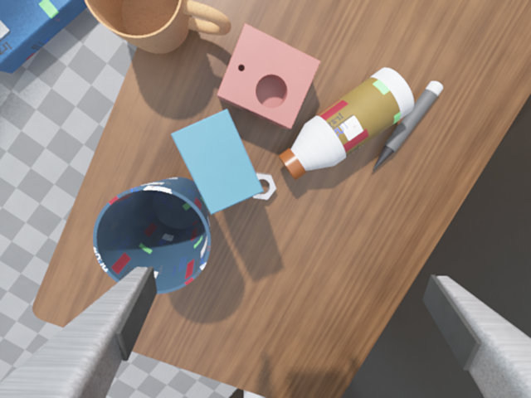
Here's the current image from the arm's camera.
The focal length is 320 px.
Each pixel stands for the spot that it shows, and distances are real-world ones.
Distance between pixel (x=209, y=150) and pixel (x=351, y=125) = 6.0 in
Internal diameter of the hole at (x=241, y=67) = 0.2 in
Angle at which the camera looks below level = 76°
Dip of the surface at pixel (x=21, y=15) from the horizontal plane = 0°
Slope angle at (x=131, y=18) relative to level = 0°
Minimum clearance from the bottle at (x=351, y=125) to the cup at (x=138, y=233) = 3.3 in
